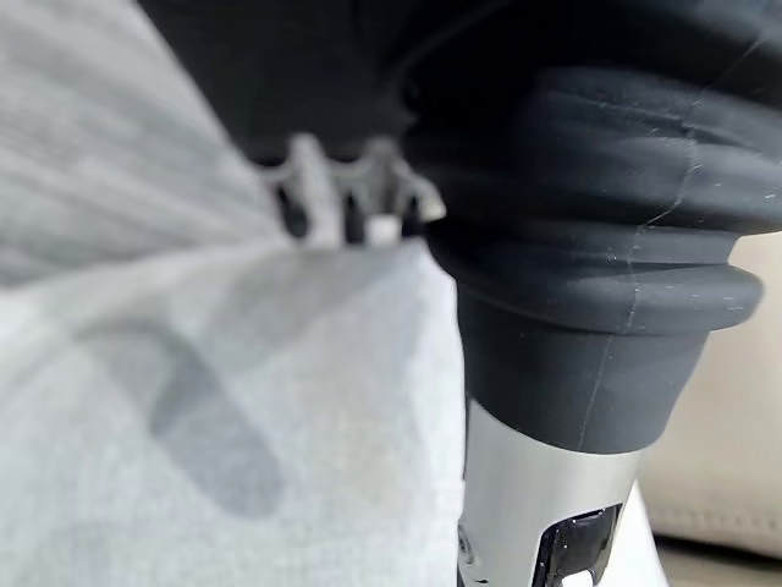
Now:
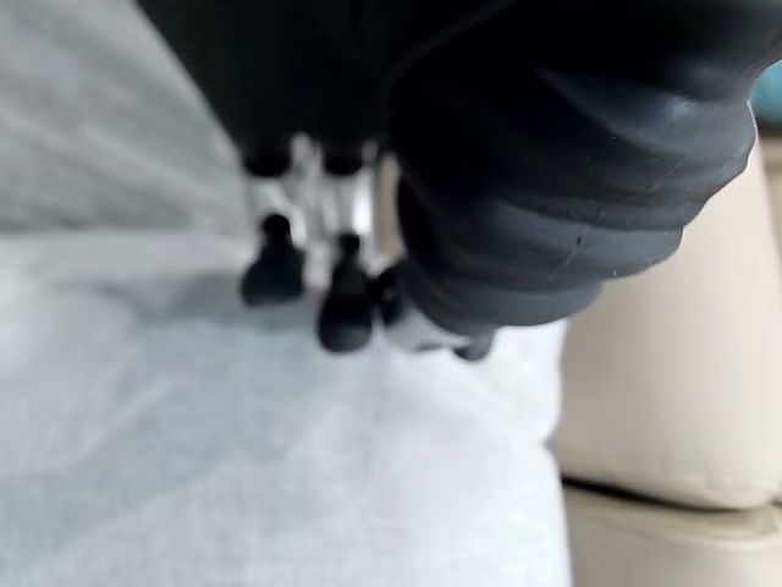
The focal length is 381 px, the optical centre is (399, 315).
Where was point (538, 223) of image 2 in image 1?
moved
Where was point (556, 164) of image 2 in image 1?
on the gripper
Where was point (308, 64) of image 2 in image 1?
on the gripper
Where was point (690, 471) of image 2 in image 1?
out of view
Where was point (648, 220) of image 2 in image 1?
on the gripper
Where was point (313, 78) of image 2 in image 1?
on the gripper
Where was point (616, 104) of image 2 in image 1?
on the gripper
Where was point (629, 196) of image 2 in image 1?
on the gripper
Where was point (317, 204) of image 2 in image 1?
moved
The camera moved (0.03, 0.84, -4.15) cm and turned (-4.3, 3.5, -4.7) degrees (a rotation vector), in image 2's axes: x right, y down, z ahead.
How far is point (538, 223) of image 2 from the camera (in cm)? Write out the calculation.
In image 1: it moved, so can't triangulate
Depth by eye ≈ 6.2 cm
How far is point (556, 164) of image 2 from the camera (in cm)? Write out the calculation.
In image 1: it moves with the camera, so can't triangulate
Depth by eye ≈ 5.5 cm
